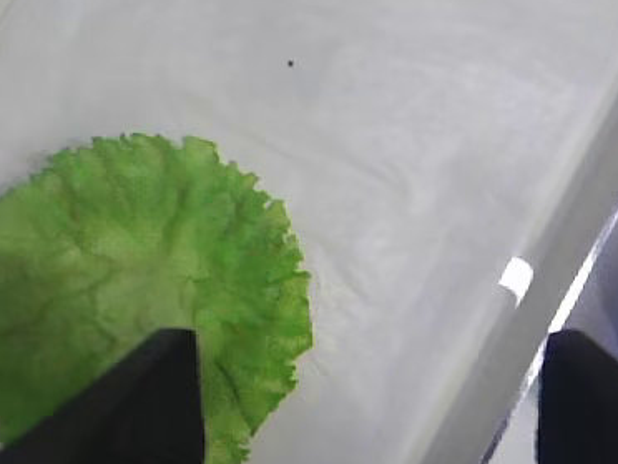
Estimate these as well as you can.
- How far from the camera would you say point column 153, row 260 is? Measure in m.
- 0.274 m
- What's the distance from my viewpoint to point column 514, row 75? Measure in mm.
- 293 mm
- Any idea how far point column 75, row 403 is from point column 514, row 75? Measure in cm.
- 23.5 cm
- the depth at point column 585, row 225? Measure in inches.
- 11.2 in
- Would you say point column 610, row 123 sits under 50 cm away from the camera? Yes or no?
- yes
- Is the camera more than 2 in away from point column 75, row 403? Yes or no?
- yes
